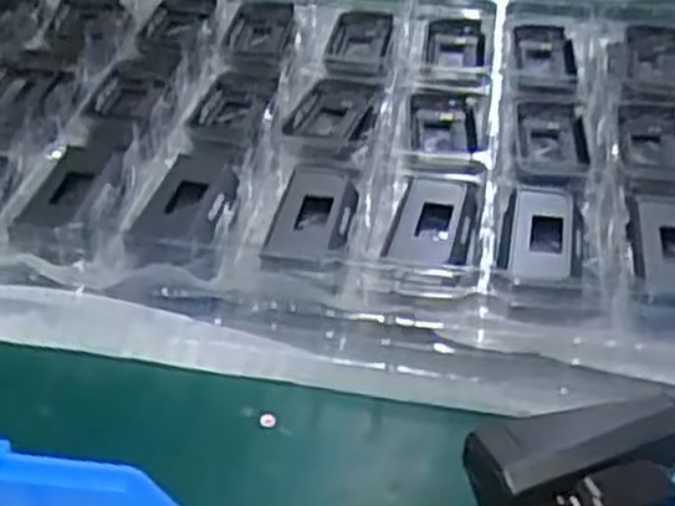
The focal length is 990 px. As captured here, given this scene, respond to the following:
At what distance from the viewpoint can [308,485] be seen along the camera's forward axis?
15.48 inches

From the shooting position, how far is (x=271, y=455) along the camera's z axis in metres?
0.40

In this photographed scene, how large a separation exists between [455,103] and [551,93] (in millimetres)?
55

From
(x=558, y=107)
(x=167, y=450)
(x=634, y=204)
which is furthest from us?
(x=558, y=107)

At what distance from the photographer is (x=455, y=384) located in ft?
1.41

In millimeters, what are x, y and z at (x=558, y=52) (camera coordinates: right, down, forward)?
(132, -120, 597)

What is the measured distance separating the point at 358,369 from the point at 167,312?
0.289 ft

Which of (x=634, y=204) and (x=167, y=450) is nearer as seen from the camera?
(x=167, y=450)

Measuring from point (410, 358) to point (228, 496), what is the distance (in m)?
0.10

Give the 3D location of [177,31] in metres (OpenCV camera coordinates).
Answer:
(-0.101, -0.139, 0.623)

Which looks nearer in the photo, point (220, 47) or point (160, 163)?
point (160, 163)

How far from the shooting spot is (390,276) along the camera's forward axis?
1.401 feet

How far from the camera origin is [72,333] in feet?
1.45

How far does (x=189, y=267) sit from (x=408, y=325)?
100 mm

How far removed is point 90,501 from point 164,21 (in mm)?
388

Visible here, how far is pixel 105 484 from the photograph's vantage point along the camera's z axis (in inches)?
12.20

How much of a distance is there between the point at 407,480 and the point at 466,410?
4.3cm

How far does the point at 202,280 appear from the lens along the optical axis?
44.2 cm

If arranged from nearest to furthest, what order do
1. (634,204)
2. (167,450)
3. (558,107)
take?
(167,450), (634,204), (558,107)

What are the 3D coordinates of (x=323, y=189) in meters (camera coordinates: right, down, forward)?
(-0.007, -0.031, 0.484)

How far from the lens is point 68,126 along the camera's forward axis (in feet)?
1.71

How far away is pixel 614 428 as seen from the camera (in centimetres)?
31.7

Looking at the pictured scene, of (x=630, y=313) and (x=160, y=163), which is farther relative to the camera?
(x=160, y=163)
